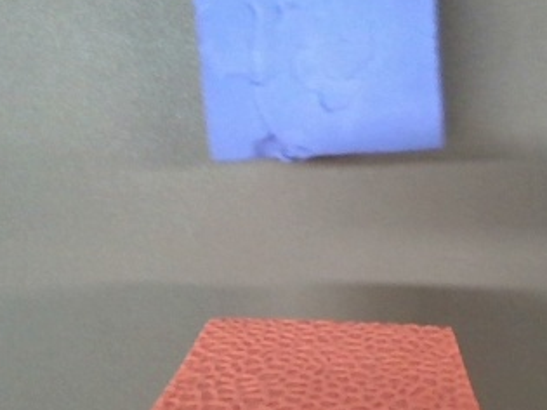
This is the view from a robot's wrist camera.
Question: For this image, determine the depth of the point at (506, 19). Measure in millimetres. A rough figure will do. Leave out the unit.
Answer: 218

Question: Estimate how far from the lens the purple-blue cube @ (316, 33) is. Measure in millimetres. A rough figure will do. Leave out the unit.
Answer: 173

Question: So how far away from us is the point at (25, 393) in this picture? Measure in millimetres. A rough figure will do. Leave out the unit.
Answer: 268

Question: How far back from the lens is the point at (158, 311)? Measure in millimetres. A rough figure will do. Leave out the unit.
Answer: 254

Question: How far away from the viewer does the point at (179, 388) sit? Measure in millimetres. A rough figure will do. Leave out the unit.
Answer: 130

